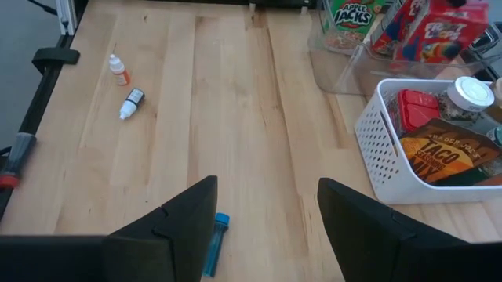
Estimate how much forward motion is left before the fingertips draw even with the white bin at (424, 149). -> 6.6in
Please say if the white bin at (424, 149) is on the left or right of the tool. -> Right
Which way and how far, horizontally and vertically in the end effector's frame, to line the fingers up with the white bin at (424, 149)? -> Right: 7.4in / down: 2.0in
